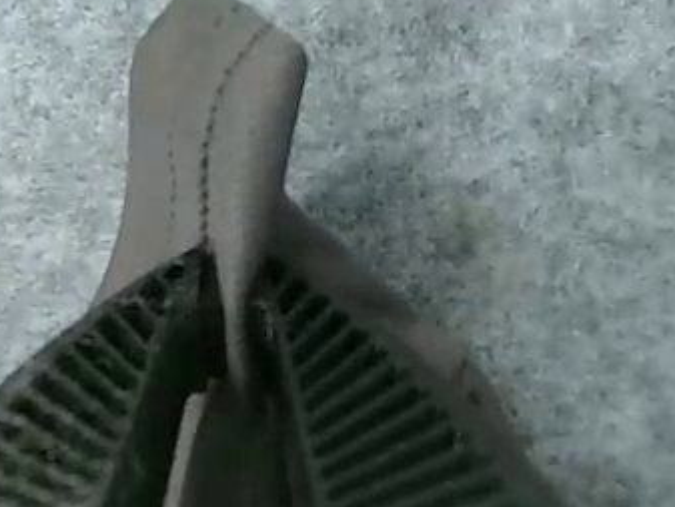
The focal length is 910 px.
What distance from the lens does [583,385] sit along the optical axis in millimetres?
148

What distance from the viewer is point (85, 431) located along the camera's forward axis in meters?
0.10

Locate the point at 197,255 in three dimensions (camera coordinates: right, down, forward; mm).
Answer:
(-20, 0, 129)

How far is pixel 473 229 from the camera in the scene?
15.1 centimetres

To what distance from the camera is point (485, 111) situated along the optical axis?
153 mm

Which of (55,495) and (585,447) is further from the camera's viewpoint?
(585,447)

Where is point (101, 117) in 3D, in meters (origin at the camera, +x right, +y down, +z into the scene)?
(-0.042, -0.024, 0.158)

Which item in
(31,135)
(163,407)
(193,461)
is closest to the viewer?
(163,407)

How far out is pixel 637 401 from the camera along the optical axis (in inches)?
5.80

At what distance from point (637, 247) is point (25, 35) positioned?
11.2cm

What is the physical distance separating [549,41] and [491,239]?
3.5 centimetres

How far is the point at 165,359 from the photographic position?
0.370 feet

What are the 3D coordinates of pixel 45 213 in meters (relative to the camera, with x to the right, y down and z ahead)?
(-0.052, -0.007, 0.157)

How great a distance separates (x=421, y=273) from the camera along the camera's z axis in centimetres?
15.1

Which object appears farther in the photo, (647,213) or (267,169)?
(647,213)

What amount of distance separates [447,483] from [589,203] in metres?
0.07

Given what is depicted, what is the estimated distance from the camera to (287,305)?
125 mm

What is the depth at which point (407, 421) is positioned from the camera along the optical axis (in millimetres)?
100

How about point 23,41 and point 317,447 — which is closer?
point 317,447

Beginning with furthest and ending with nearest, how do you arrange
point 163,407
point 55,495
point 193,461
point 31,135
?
point 31,135 → point 193,461 → point 163,407 → point 55,495

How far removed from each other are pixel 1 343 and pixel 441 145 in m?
0.08
